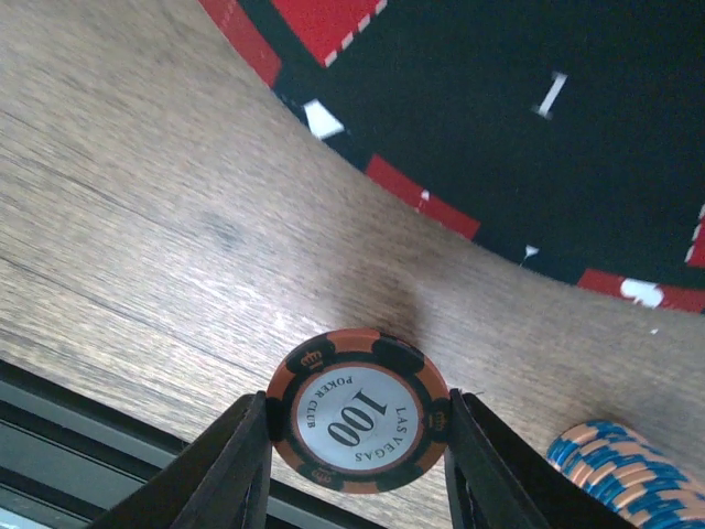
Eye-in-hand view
**Question:** Pixel (640, 32) and pixel (366, 367): which is further from the camera?
**Answer:** pixel (640, 32)

**Question:** am i right that pixel (470, 429) is further from camera than pixel (614, 362)
**Answer:** no

**Question:** Tell me which of pixel (644, 81) and pixel (41, 395) sits nearer to the lens.
**Answer:** pixel (644, 81)

**Question:** Tell me the distance from the viewpoint to pixel (156, 148). [cm] Number only.
**Answer:** 15.2

